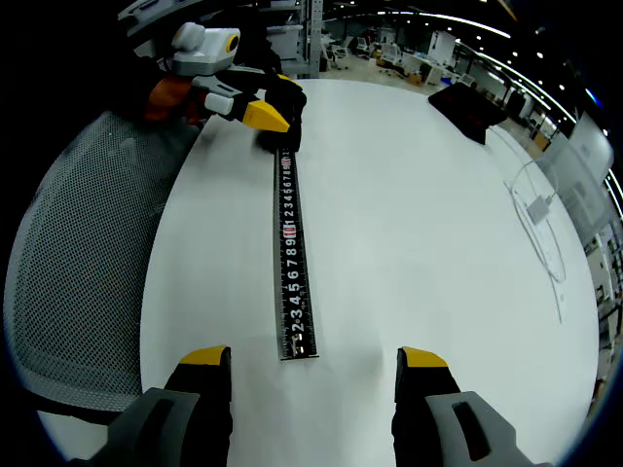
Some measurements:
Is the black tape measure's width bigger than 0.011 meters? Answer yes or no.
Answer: Yes.
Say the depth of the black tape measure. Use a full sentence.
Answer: In this image, the depth of the black tape measure is roughly 0.15 meters.
